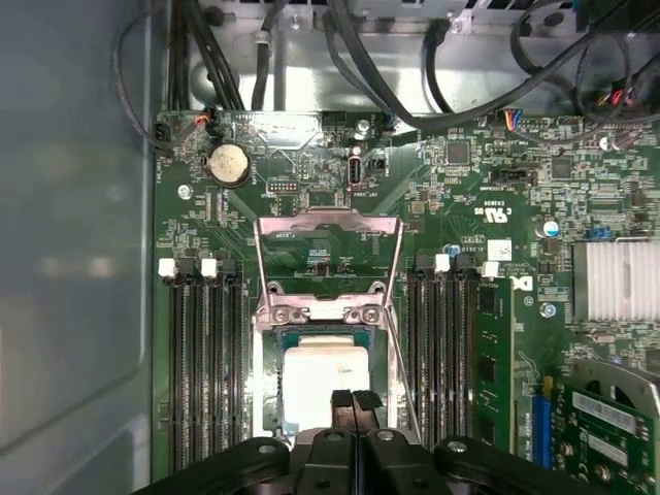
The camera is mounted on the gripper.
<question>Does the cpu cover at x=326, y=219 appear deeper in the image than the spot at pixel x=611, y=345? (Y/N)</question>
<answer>N</answer>
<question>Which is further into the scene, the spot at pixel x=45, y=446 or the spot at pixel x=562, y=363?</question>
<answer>the spot at pixel x=562, y=363</answer>
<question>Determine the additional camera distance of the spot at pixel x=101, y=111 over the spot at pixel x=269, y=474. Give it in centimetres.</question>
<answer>6.9 cm</answer>
